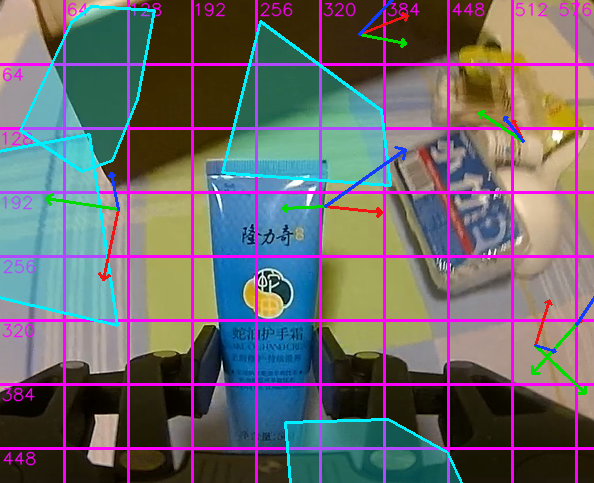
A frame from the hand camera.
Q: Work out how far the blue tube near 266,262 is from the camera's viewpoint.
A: In this image, the depth of the blue tube near 266,262 is roughly 12.6 cm.
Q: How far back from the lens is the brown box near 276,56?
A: The range from the camera to the brown box near 276,56 is 23.6 cm.
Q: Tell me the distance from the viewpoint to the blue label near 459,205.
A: The distance from the camera to the blue label near 459,205 comes out to 21.2 cm.
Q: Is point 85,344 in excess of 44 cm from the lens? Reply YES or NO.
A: NO
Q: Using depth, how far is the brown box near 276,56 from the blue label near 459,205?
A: The 3D distance between the brown box near 276,56 and the blue label near 459,205 comes to 13.4 cm.
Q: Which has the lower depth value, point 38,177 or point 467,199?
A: Checking point 38,177 against point 467,199, the one with less depth is point 467,199.
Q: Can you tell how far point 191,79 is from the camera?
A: Looking through the camera, point 191,79 is about 21.6 cm away.
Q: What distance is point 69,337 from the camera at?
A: As far as I can tell, point 69,337 is 20.3 cm from the camera.
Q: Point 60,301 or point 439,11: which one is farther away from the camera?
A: Of point 60,301 and point 439,11, the one sitting further away is point 439,11.
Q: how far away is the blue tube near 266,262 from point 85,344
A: A straight line from point 85,344 to the blue tube near 266,262 would be 13.6 cm long.
